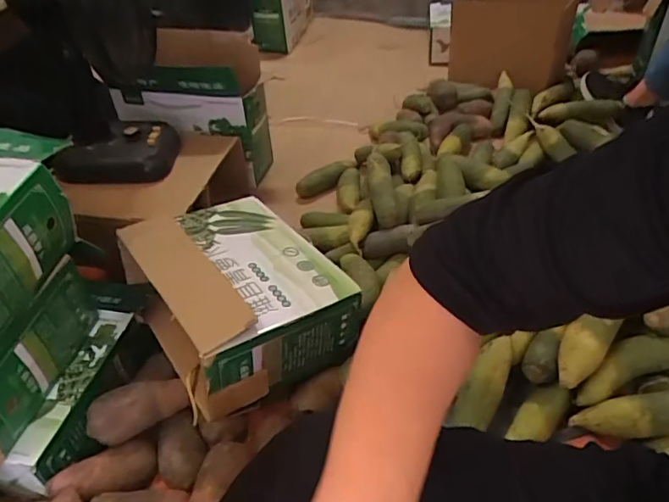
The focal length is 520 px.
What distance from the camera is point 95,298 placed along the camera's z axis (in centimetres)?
91.0

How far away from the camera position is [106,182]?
1.15m

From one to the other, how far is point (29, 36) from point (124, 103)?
0.945 ft

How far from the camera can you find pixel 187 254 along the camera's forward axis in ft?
2.87

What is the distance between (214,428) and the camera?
81.5 cm

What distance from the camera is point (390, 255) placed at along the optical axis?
1059 mm

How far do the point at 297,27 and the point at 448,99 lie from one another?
1.10m

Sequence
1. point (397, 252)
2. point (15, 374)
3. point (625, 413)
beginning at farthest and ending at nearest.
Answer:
point (397, 252) → point (625, 413) → point (15, 374)

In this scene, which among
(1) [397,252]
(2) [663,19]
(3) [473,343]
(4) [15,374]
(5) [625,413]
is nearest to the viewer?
(3) [473,343]

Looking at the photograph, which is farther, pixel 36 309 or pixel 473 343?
pixel 36 309

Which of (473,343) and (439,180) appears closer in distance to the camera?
(473,343)

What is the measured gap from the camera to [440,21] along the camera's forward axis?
6.264ft

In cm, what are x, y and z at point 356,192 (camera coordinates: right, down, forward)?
(5.4, -14.5, 130.6)

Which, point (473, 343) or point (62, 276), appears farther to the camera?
point (62, 276)

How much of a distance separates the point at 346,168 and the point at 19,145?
802mm

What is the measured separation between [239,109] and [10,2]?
50.3 centimetres

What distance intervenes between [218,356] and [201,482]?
0.18 metres

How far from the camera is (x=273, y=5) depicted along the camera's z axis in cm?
222.4

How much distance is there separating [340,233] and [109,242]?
19.03 inches

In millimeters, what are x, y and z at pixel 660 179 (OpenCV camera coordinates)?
(149, -33, 239)

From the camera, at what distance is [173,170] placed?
1.18m

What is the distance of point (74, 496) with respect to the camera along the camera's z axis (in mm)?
699

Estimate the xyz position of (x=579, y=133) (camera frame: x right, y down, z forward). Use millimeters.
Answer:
(663, -317, 1414)
